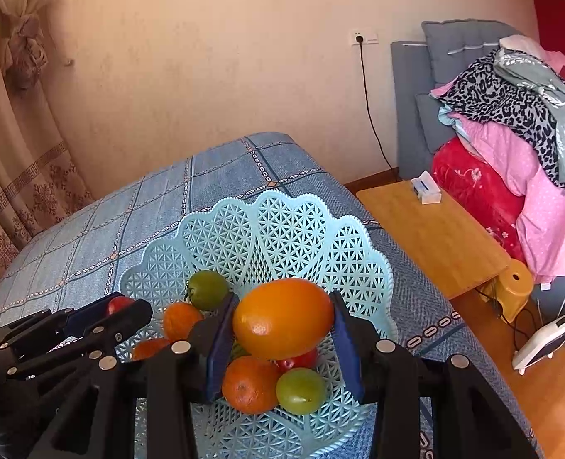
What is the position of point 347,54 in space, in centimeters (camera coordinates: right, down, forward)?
(31.9, -86.5, 101.2)

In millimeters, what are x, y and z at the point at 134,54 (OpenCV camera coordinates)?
(-628, -743, 756)

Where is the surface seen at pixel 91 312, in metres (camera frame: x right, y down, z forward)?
(-0.134, 0.058, 0.136)

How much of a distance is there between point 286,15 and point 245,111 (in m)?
0.509

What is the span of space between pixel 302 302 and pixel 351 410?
57mm

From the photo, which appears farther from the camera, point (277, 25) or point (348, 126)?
point (348, 126)

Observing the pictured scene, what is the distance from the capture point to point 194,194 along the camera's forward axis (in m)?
0.354

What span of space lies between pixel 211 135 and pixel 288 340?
1.149m

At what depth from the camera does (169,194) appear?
39.9 cm

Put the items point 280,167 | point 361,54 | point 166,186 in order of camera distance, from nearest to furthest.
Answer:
point 280,167 → point 166,186 → point 361,54

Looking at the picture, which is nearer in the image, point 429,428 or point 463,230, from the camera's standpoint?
point 429,428

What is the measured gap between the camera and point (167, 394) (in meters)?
0.053

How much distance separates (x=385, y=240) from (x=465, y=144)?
3.626 feet

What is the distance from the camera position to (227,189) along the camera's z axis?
1.149ft

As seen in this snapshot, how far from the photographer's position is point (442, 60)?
896mm

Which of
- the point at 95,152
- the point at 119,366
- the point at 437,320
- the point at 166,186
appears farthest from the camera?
the point at 95,152

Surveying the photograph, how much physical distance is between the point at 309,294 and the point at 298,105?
3.913 ft

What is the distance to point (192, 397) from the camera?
0.062 metres

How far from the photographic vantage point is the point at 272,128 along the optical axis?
115.0 cm

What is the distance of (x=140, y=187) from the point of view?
18.69 inches

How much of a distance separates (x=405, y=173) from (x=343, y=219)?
4.896 feet

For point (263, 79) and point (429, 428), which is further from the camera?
point (263, 79)

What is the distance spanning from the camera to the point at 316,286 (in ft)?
0.343
